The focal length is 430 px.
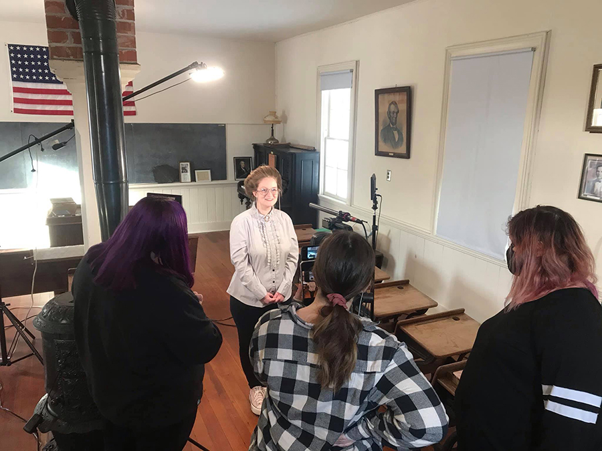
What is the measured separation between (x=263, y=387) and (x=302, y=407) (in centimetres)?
178

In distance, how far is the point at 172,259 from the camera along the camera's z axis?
1.35m

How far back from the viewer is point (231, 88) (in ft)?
20.9

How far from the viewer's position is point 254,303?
2.34 m

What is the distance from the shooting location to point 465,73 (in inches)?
124

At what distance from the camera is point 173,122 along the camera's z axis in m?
6.13

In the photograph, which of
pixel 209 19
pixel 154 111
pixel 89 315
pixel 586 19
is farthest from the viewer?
pixel 154 111

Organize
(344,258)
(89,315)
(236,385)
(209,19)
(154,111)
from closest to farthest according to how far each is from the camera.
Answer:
(344,258) → (89,315) → (236,385) → (209,19) → (154,111)

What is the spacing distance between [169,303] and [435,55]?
3.07 m

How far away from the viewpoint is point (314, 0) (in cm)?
379

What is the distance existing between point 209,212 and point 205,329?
5.39 meters

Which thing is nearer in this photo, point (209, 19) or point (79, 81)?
point (79, 81)

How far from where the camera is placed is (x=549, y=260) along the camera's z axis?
1229 mm

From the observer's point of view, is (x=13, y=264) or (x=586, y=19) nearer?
(x=586, y=19)

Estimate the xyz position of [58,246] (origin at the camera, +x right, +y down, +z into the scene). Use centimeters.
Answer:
(-241, 21, 425)

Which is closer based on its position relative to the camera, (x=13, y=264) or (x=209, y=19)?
(x=13, y=264)

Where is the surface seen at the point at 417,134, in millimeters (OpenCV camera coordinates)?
(1009, -791, 3711)

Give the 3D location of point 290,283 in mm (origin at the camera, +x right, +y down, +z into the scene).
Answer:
(-59, 334, 2447)

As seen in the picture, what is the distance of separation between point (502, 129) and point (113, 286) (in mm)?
2663

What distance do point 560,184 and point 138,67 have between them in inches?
103

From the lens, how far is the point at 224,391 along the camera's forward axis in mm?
2826

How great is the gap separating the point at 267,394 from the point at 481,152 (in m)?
2.53

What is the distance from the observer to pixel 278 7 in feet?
13.5
